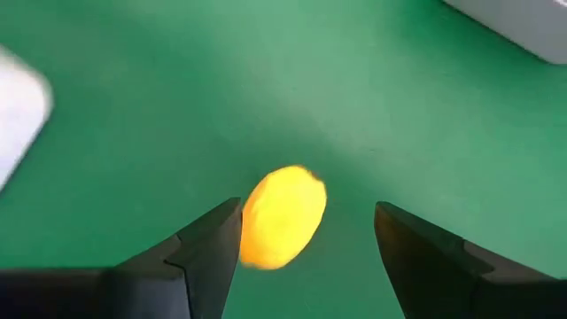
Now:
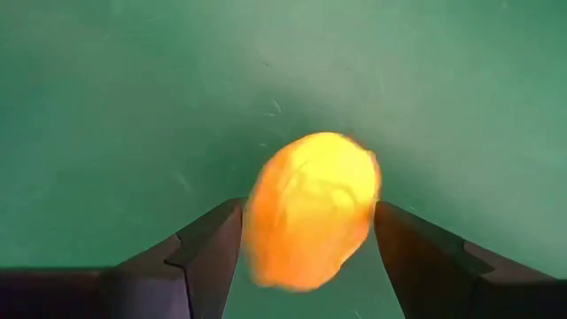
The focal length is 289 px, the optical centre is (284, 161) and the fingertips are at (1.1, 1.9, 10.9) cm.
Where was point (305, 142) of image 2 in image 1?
[279, 173]
